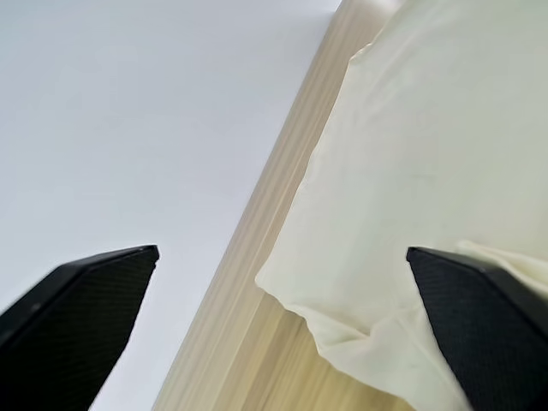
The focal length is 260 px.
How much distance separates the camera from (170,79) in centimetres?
57.2

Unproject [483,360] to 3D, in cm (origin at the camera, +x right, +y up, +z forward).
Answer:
(4.9, -3.3, 6.1)

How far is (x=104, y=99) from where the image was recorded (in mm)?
532

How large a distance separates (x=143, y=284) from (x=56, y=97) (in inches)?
24.73

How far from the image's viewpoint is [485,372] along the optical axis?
0.06 metres

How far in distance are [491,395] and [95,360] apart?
3.73 inches

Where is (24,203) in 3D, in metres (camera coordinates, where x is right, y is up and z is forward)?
(-0.478, 0.033, 0.484)

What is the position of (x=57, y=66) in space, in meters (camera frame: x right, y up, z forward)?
(-0.435, 0.305, 0.505)

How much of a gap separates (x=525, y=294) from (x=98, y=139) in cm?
65.4

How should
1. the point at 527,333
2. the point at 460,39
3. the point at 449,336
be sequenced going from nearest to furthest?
the point at 527,333, the point at 449,336, the point at 460,39

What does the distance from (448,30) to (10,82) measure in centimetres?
71.2

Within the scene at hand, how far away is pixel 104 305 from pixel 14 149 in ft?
2.07

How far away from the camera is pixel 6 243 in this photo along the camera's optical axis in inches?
18.70

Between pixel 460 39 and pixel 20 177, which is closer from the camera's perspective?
pixel 460 39

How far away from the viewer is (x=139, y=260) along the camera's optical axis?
0.272 ft

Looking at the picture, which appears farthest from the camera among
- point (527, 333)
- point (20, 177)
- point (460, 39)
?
point (20, 177)

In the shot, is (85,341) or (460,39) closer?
(85,341)

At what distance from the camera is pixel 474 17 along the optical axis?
0.20 meters

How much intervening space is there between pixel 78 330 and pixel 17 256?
0.61 metres

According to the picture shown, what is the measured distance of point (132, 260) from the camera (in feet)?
0.26

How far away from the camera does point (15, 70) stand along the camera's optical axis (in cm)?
48.4

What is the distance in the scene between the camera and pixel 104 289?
0.07 m
